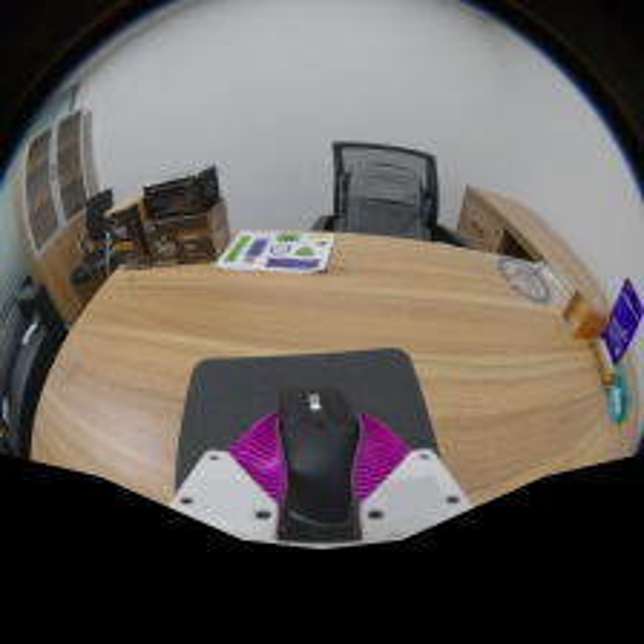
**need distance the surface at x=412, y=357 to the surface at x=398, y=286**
Straight-line distance, the surface at x=412, y=357 to the surface at x=398, y=286: 137 millimetres.

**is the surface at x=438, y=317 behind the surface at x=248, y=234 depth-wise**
no

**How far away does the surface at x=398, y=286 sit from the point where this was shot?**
In camera coordinates, the surface at x=398, y=286 has a depth of 382 millimetres.

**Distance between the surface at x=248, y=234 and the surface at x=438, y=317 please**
Taking depth into account, the surface at x=248, y=234 and the surface at x=438, y=317 are 407 millimetres apart.

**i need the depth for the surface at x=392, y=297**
The estimated depth of the surface at x=392, y=297 from the camera is 364 millimetres.

